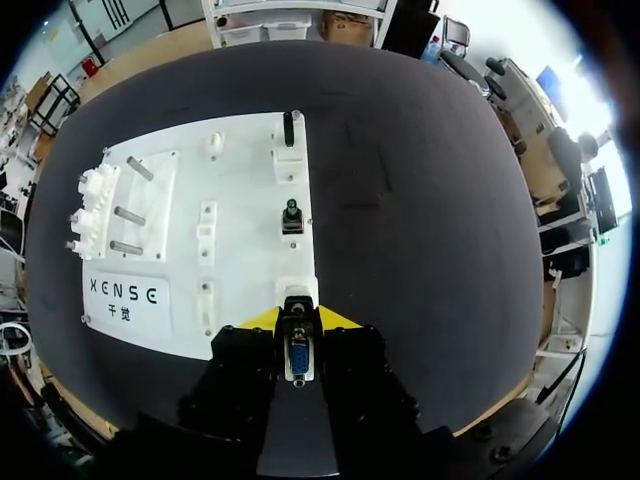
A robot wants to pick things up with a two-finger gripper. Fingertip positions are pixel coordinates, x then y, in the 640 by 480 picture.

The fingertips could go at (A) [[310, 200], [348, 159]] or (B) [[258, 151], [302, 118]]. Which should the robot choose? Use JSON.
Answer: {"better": "B", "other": "misses"}

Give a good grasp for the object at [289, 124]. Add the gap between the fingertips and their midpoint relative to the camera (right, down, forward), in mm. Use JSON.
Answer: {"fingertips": [[268, 141], [307, 139]], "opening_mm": 35, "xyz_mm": [-18, -83, 175]}

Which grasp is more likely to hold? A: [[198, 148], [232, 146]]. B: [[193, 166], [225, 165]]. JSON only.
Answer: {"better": "A", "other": "misses"}

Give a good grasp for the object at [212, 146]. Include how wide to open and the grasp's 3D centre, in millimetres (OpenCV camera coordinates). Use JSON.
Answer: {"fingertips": [[201, 146], [231, 146]], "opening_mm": 36, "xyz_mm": [-96, -90, 191]}

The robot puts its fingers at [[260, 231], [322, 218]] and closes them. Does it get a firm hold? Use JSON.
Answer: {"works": true}

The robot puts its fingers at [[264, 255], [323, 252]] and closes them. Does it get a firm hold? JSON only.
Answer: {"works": false, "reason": "misses"}

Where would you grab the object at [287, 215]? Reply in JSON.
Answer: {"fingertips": [[269, 222], [315, 221]]}

